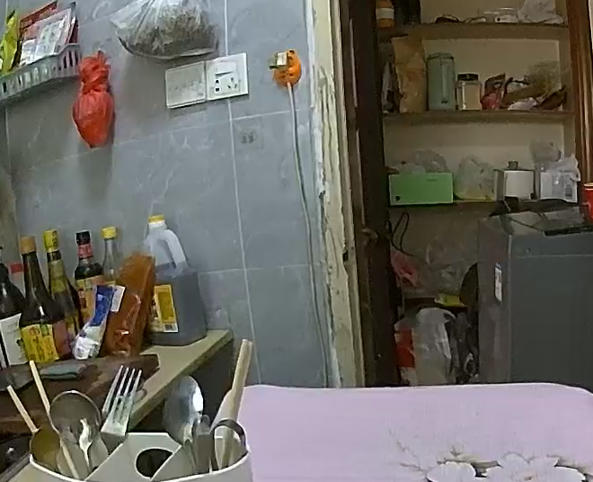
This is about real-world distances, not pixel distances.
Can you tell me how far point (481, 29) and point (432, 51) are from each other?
0.752ft

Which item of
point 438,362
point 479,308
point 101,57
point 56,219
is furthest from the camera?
point 438,362

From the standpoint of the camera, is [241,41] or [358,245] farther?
[358,245]

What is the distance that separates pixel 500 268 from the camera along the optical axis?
1.412m

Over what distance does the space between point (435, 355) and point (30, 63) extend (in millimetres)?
1601

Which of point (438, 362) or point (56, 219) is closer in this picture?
point (56, 219)

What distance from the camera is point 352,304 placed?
3.564ft

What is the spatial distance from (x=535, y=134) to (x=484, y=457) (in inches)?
78.16

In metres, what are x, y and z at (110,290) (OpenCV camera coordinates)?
(-0.375, 0.080, 1.070)

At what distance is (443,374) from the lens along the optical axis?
6.270 feet

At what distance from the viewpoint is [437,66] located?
86.60 inches

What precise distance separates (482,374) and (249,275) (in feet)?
3.476

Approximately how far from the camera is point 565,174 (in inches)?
78.93

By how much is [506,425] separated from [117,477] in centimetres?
42.9

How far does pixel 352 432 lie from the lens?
0.612 m

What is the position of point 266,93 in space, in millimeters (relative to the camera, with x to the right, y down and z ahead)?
(-65, -286, 1045)

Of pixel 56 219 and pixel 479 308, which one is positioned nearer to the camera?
pixel 56 219

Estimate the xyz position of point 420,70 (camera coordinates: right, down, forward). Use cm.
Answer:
(48.1, -73.5, 221.4)

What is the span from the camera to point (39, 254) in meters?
1.174

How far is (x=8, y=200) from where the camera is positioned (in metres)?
1.177

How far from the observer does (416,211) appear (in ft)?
7.384

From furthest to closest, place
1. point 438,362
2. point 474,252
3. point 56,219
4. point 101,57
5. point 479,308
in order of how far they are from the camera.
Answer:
point 474,252, point 438,362, point 479,308, point 56,219, point 101,57

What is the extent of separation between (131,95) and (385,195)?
3.685 feet
